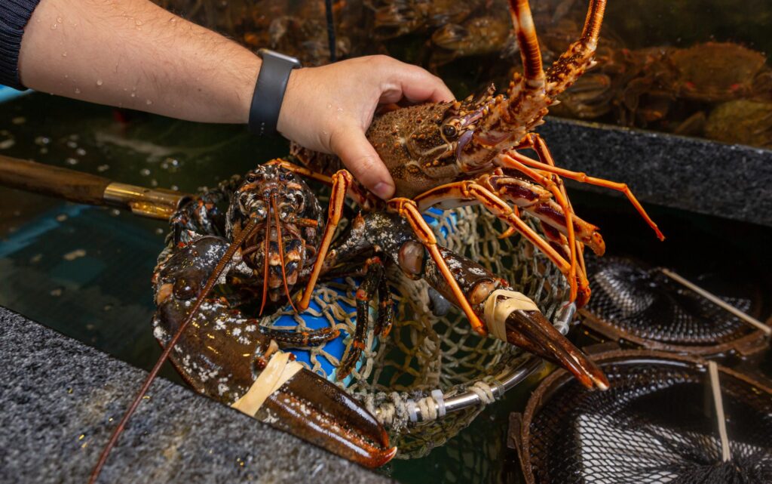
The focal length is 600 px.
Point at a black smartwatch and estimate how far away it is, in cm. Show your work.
Position in the image: (269, 90)
Endpoints: (259, 135), (280, 53)
Span in pixels = √((280 - 259)² + (135 - 53)²) = 85 px
True span ≈ 7.0 cm
Depth = focal length × true span / span in pixels = 600 × 7.0 / 85 = 49.4 cm
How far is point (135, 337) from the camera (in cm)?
60.7
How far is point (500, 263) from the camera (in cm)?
54.4
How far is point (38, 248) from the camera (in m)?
0.70
